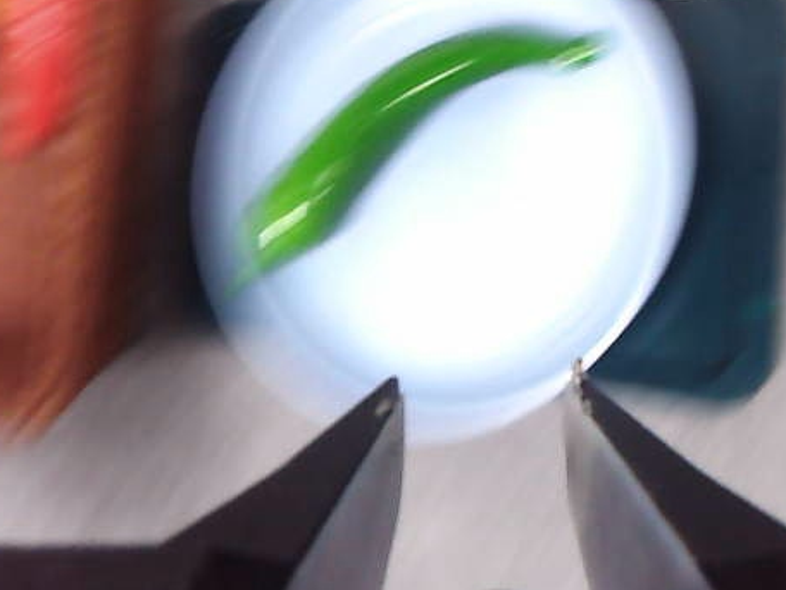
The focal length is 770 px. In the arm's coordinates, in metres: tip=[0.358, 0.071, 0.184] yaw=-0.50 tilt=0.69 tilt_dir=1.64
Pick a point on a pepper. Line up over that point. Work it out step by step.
Pepper: pixel (305, 202)
Where the gripper would land: (678, 419)
Offset right in the picture ~ -0.139 m
Offset up in the picture ~ 0.083 m
Picture right, in the arm's axes = (cos(yaw), sin(yaw)) = (cos(-0.50), sin(-0.50)) = (0.878, -0.479)
Picture up, in the arm's axes = (-sin(yaw), cos(yaw)) = (0.479, 0.878)
Move = offset right * picture right + offset up * picture up = -0.139 * (0.878, -0.479) + 0.083 * (0.479, 0.878) = (-0.082, 0.139) m
New position = tip + move = (0.358, 0.071) + (-0.082, 0.139) = (0.276, 0.210) m
Length of the move = sqrt((-0.082)**2 + 0.139**2) = 0.161 m
Lined up before moving (within 0.02 m)? 0.161 >= 0.02, so no
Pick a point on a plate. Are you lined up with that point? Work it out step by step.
Plate: pixel (512, 237)
Where the gripper would land: (678, 419)
Offset right in the picture ~ -0.059 m
Offset up in the picture ~ 0.068 m
Picture right, in the arm's axes = (cos(yaw), sin(yaw)) = (cos(-0.50), sin(-0.50)) = (0.878, -0.479)
Picture up, in the arm's axes = (-sin(yaw), cos(yaw)) = (0.479, 0.878)
Move = offset right * picture right + offset up * picture up = -0.059 * (0.878, -0.479) + 0.068 * (0.479, 0.878) = (-0.019, 0.088) m
New position = tip + move = (0.358, 0.071) + (-0.019, 0.088) = (0.339, 0.159) m
Length of the move = sqrt((-0.019)**2 + 0.088**2) = 0.090 m
Lined up (within 0.02 m)? 0.090 >= 0.02, so no
